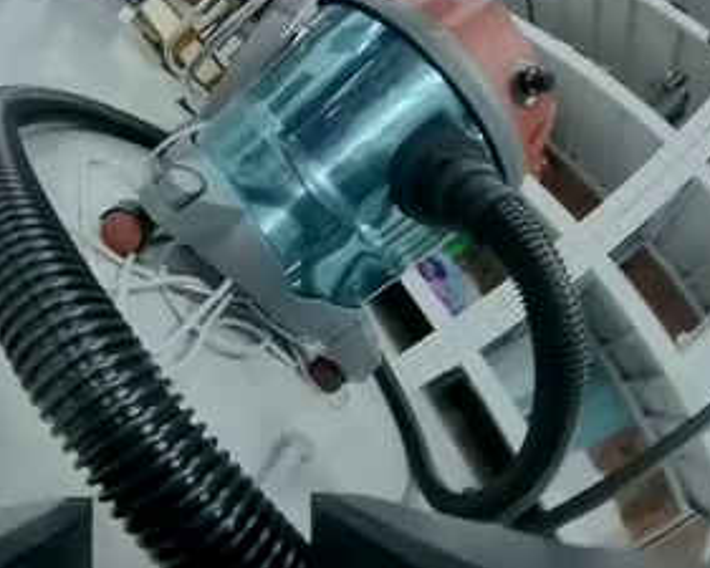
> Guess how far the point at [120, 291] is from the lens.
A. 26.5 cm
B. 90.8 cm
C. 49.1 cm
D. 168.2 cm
A
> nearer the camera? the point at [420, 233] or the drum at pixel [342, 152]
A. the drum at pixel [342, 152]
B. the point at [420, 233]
A
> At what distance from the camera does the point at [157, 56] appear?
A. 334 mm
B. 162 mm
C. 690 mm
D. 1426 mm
D
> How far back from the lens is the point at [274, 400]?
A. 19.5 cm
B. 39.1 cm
B
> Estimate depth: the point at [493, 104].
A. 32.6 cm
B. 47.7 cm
A
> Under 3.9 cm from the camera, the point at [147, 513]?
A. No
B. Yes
A
